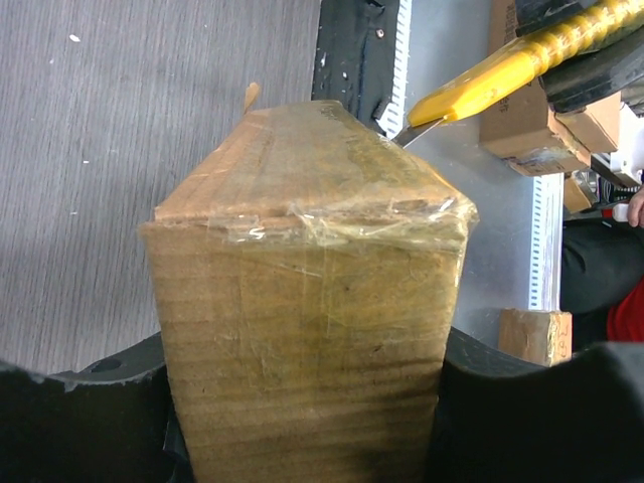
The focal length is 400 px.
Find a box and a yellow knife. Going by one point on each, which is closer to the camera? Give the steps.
Box: pixel (307, 251), depth ≈ 6.2 cm
Yellow knife: pixel (533, 54), depth ≈ 9.1 cm
Depths: 6.2 < 9.1
Closer to the camera: box
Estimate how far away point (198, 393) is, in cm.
7.3
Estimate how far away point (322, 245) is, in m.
0.062
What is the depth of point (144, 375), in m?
0.068
